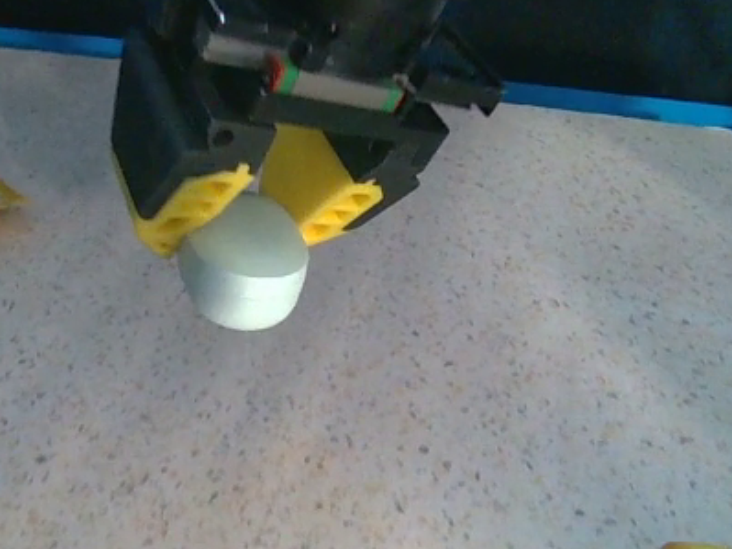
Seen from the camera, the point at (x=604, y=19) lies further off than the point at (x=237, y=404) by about 275 mm.
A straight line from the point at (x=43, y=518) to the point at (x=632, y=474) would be 211 mm long.
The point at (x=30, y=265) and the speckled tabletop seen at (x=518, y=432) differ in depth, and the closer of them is the speckled tabletop seen at (x=518, y=432).
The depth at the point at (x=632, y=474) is 267 mm.
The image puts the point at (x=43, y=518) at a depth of 231 mm.
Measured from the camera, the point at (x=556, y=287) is 358 mm away.
